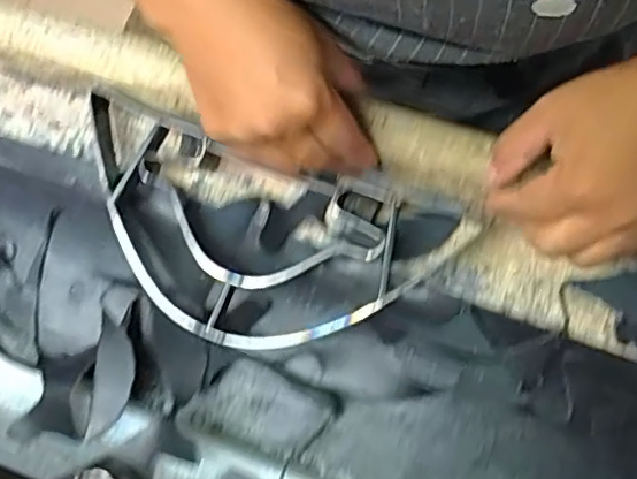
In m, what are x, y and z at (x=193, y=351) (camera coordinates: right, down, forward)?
(-0.083, 0.074, 0.441)

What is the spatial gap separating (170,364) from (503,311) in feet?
0.716

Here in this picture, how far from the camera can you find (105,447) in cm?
41.9

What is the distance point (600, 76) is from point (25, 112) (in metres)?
0.386

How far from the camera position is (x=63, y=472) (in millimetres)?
421

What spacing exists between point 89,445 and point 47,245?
0.486 ft

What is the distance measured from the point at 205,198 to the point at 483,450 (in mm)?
247

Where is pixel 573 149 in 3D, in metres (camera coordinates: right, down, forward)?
(0.127, -0.045, 0.331)

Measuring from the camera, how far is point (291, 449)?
442 millimetres

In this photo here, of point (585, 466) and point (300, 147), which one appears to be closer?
point (300, 147)

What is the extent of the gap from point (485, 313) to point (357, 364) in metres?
0.089

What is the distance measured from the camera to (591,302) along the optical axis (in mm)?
412

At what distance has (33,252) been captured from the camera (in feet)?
1.582

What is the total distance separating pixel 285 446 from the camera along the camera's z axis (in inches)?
17.40

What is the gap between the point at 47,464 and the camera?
1.383ft

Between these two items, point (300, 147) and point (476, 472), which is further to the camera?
point (476, 472)

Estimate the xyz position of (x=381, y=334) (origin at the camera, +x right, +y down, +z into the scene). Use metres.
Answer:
(0.041, 0.062, 0.434)

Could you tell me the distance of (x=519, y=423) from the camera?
42.2 centimetres

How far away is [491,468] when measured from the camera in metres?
0.422

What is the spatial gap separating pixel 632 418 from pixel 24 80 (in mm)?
472
